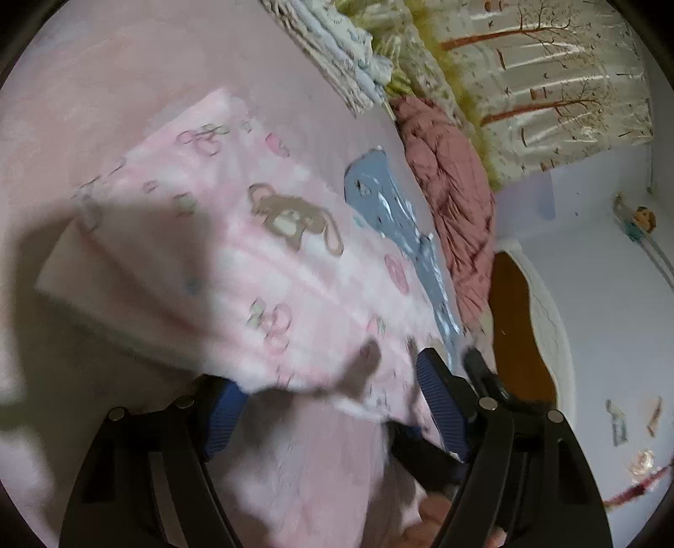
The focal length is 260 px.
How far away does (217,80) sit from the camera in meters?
0.130

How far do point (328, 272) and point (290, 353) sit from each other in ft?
0.143

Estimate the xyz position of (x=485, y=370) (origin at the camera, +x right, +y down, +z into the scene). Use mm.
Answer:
(95, 57, 138)

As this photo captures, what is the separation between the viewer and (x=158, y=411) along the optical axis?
62mm

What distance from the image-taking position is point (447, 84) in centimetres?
84.3

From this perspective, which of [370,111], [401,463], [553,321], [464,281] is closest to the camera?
[401,463]

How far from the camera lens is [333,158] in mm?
269

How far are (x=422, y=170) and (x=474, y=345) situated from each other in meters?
0.680

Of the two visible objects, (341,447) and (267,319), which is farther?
(341,447)

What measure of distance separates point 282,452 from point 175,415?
0.065 meters

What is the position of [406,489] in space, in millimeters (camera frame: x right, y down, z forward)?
(76, 223, 203)

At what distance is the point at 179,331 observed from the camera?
0.247 ft

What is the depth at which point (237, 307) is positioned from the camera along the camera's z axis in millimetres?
93

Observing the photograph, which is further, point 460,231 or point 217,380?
point 460,231

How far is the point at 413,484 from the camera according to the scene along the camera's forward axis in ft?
0.726

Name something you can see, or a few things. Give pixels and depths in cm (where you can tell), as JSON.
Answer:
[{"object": "pink bed cover", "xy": [105, 96]}, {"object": "crumpled red quilt", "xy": [446, 186], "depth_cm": 91.0}, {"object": "wooden headboard", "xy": [517, 329], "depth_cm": 108.6}, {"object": "folded pink pants", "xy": [235, 261]}]

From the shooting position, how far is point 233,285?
0.306ft
